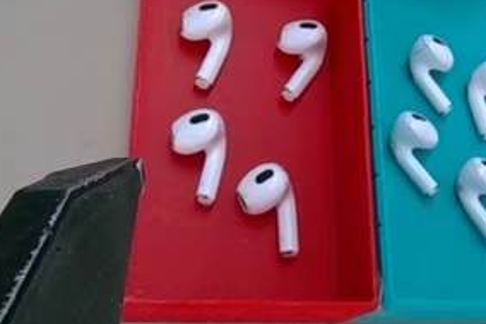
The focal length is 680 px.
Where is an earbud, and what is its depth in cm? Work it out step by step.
Location: (207, 19)
Opposite edges: (207, 0), (207, 90)
Span in pixels = 90 - 0 = 90 px
True span ≈ 3.2 cm
Depth = focal length · true span / span in pixels = 680 · 3.2 / 90 = 24.2 cm
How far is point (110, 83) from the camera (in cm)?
23.0
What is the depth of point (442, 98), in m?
0.258
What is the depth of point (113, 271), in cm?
8.9
